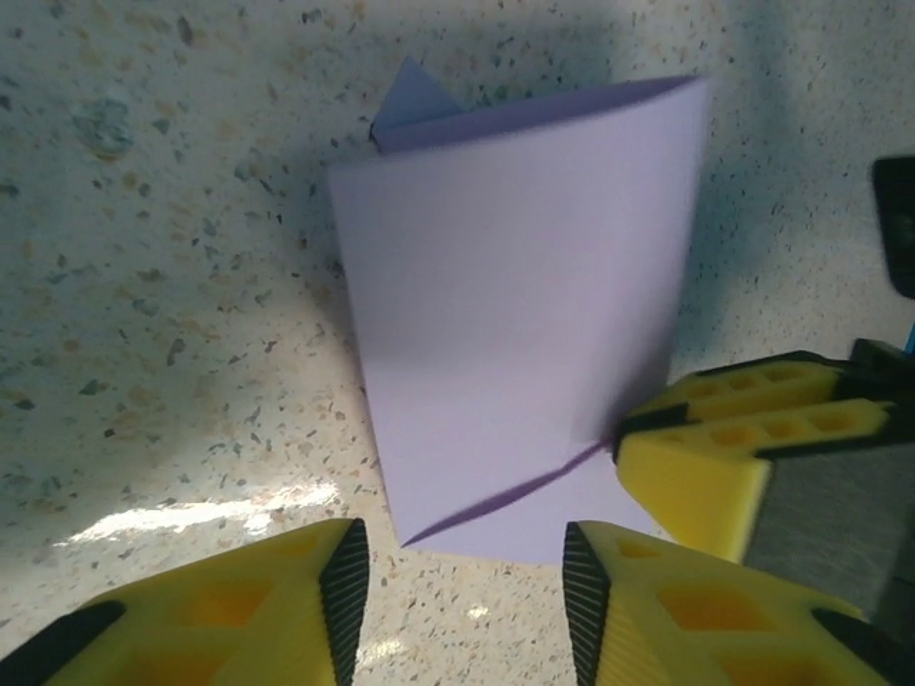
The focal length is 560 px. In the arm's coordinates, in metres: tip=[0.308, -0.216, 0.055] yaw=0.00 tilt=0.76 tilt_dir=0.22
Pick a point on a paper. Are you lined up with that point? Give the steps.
Paper: at (516, 235)
Going straight down, the gripper lands at: (332, 449)
Error right in the image: about 0.048 m
Error up in the image: about 0.044 m
Image right, in the arm's axes = (cos(yaw), sin(yaw)) = (cos(0.00), sin(0.00)) = (1.000, 0.000)
Image up, in the arm's axes = (-sin(yaw), cos(yaw)) = (0.000, 1.000)
Move = error right * image right + error up * image up = 0.048 * (1.000, 0.000) + 0.044 * (0.000, 1.000) = (0.048, 0.044) m
Goal = tip + move = (0.308, -0.216) + (0.048, 0.044) = (0.356, -0.172) m
Distance to move = sqrt(0.048^2 + 0.044^2) = 0.065 m
Lined up (within 0.02 m)? 0.065 >= 0.02, so no
